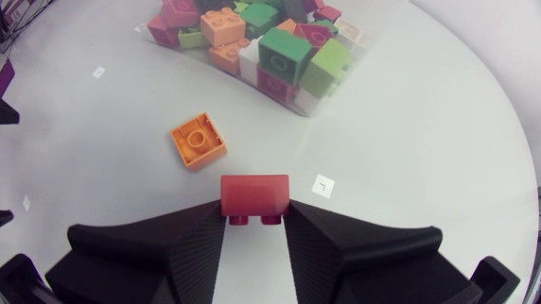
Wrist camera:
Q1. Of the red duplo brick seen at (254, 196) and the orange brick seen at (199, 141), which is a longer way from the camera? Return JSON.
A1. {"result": "orange brick"}

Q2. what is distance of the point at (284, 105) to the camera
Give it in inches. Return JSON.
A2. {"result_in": 7.3}

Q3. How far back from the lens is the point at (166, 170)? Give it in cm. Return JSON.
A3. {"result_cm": 16.1}

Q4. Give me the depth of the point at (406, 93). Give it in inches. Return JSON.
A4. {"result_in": 8.2}

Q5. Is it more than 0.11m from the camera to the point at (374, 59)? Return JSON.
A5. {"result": true}

